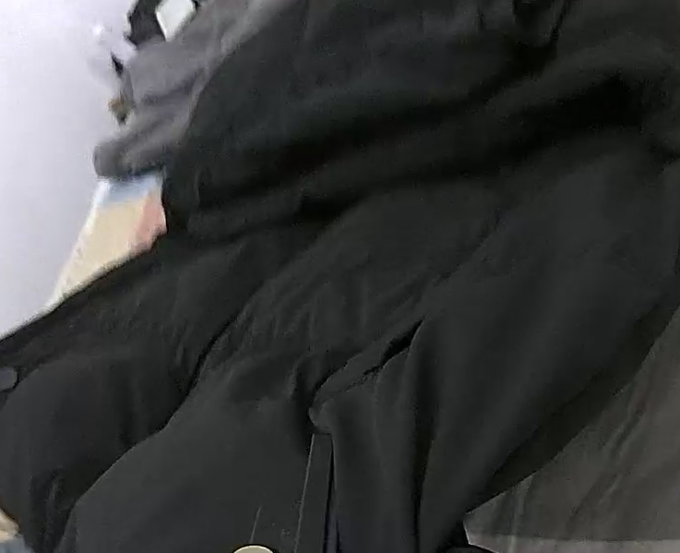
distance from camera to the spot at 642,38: 26.4 cm.
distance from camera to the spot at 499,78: 29.8 cm.
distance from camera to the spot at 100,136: 161.7 cm.
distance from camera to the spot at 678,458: 23.4 cm.
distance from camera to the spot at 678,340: 26.5 cm.
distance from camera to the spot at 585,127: 28.4 cm.
